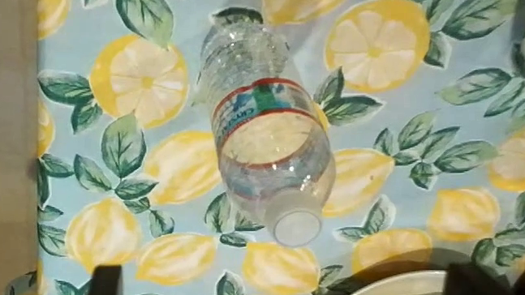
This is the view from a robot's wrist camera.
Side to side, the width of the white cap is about 1.1in.
